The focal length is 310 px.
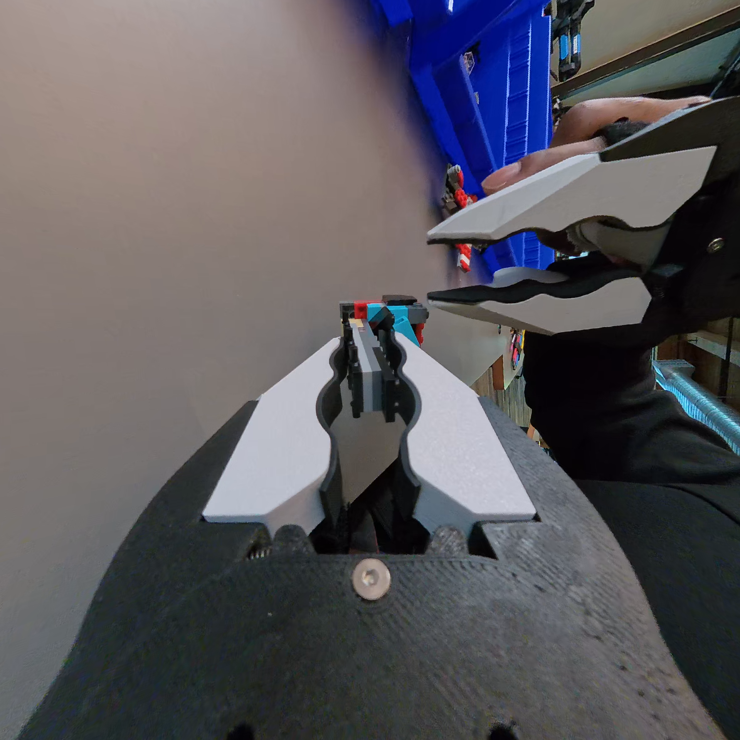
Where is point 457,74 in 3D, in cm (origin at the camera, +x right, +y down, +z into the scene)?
(7.8, -26.3, 27.6)

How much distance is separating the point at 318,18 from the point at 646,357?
0.363 m

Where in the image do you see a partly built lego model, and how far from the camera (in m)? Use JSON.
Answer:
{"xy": [380, 320], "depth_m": 0.148}

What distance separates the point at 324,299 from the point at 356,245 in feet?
0.188

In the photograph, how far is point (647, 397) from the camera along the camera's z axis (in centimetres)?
28.9

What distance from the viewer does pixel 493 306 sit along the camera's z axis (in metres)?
0.141

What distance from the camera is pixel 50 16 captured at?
9.2cm

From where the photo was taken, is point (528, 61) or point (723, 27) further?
point (723, 27)

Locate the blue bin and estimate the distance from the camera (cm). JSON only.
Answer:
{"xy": [500, 120], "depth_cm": 43.5}

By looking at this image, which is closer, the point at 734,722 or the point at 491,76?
the point at 734,722

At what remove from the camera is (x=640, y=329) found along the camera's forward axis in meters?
0.152

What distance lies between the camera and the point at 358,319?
0.159 m

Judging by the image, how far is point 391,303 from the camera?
0.525ft

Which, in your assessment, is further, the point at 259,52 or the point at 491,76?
the point at 491,76

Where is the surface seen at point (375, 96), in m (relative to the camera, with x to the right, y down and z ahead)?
(0.004, -0.217, 0.247)

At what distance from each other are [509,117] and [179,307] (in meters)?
0.530

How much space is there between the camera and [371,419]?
239mm

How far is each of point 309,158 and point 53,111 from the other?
0.389 feet

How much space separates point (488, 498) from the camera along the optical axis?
6.7 cm
